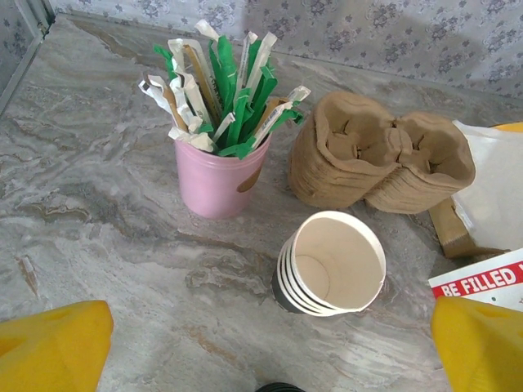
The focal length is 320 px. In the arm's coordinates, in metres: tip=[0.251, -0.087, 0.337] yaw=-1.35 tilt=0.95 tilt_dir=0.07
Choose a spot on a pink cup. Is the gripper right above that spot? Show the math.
Pink cup: at (216, 184)
Where the gripper would land: (215, 354)
Gap right in the image ≈ -0.016 m
Gap up in the image ≈ 0.168 m
Image right, in the arm's axes = (cos(yaw), sin(yaw)) = (cos(-1.35), sin(-1.35)) = (0.219, -0.976)
Image up, in the arm's axes = (-sin(yaw), cos(yaw)) = (0.976, 0.219)
Move = gap right * image right + gap up * image up = -0.016 * (0.219, -0.976) + 0.168 * (0.976, 0.219) = (0.160, 0.052) m
Target = tip + move = (0.251, -0.087) + (0.160, 0.052) = (0.411, -0.035) m
Length of the move = sqrt(0.160^2 + 0.052^2) = 0.168 m
Lined up (within 0.02 m)? 0.168 >= 0.02, so no
